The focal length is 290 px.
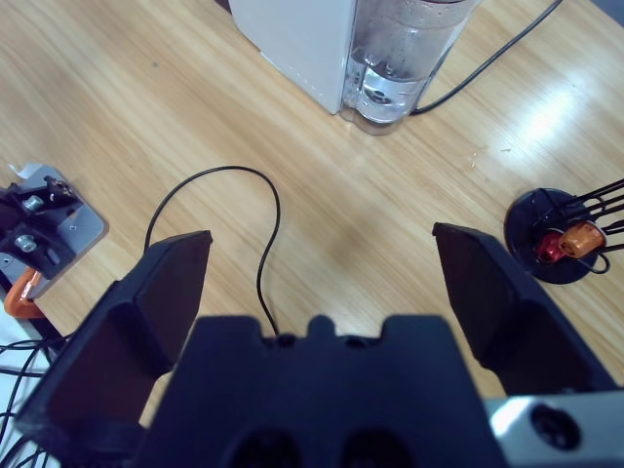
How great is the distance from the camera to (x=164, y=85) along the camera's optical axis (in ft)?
1.14

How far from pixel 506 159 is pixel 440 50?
0.593 feet

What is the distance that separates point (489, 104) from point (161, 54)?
1.360ft

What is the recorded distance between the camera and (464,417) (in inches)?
1.64

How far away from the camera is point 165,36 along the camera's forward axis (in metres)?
0.36

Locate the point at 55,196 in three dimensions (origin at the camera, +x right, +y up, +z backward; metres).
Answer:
(-0.270, 0.052, -0.289)

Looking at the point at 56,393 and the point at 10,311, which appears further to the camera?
the point at 10,311

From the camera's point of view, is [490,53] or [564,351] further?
[490,53]

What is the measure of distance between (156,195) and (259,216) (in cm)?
11.8

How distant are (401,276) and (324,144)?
0.580 ft

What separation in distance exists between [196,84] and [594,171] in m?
0.50

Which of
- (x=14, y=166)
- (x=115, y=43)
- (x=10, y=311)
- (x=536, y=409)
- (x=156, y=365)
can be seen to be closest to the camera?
(x=536, y=409)

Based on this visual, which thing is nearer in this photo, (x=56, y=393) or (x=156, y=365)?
(x=56, y=393)

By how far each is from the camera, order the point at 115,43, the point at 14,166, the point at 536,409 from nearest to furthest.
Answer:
the point at 536,409 < the point at 14,166 < the point at 115,43

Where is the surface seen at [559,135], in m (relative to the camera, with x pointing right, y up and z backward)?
(0.299, 0.141, -0.356)

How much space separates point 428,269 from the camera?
32.0 cm

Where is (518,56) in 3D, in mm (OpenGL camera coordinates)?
(262, 253, -375)

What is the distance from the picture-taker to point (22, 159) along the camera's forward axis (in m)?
0.32

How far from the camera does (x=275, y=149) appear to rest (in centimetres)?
33.9

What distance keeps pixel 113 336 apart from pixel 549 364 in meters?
0.10

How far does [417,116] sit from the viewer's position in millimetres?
354

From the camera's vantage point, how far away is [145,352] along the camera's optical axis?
8.1cm

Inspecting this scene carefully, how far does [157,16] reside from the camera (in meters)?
0.37
